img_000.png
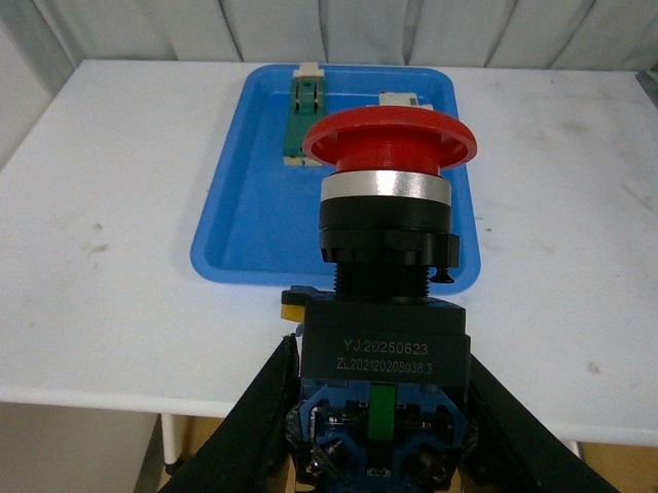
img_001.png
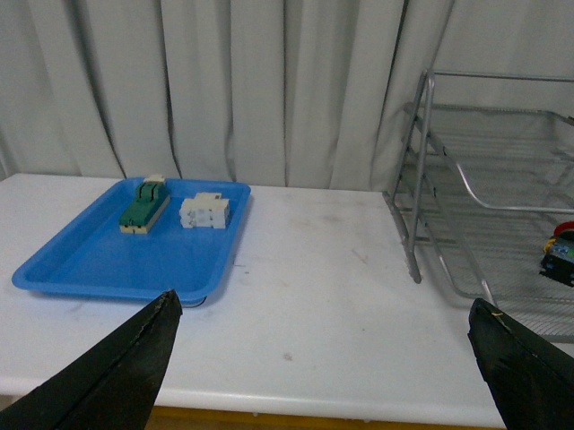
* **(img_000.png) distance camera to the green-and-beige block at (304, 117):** 47.5 cm
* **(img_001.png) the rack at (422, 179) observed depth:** 52.9 cm
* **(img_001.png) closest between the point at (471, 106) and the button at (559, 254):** the button at (559, 254)
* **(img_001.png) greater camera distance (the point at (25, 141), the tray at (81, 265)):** the point at (25, 141)
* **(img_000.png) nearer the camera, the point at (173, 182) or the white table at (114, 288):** the white table at (114, 288)
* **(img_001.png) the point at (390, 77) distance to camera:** 62.7 cm
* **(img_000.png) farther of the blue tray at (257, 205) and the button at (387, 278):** the blue tray
